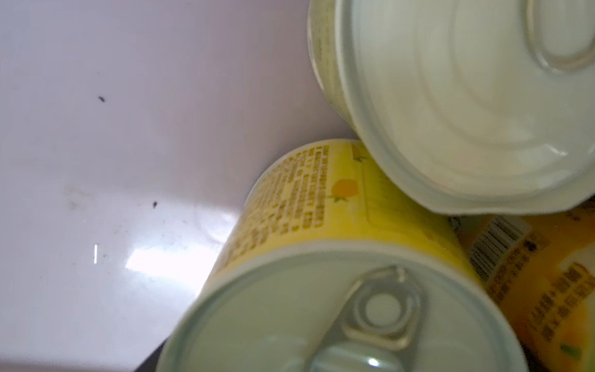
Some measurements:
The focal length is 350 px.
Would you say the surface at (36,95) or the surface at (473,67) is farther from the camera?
The surface at (36,95)

